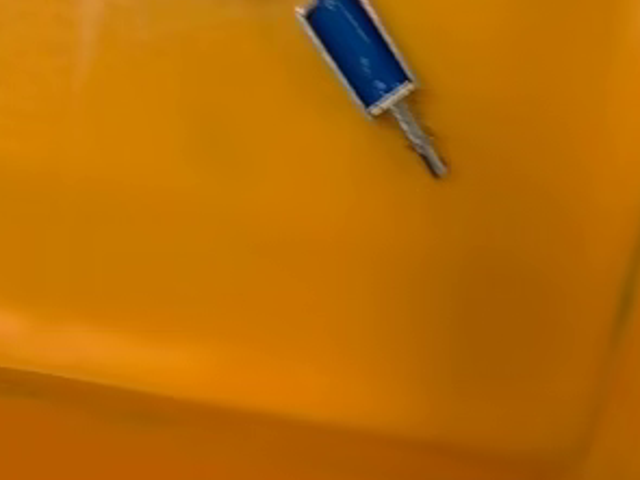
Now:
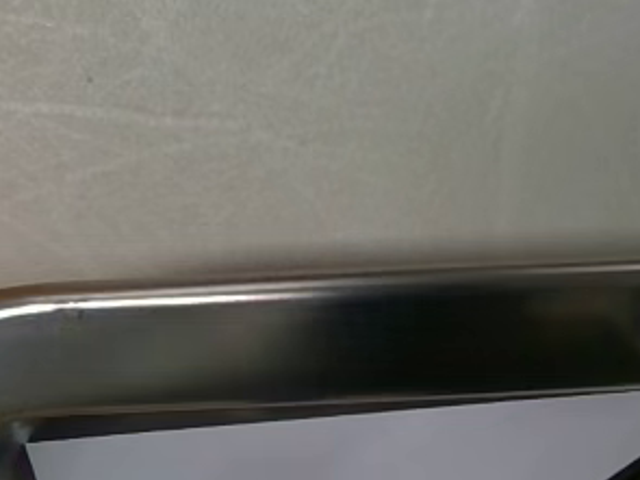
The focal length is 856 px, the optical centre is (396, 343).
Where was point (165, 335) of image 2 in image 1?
out of view
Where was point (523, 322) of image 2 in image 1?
out of view
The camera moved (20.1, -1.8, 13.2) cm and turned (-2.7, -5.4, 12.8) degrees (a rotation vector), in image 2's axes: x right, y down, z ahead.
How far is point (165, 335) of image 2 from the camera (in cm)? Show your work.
In image 1: out of view, so can't triangulate
Depth ≈ 7.7 cm
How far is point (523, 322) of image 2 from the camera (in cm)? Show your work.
In image 1: out of view, so can't triangulate
Depth ≈ 7.8 cm
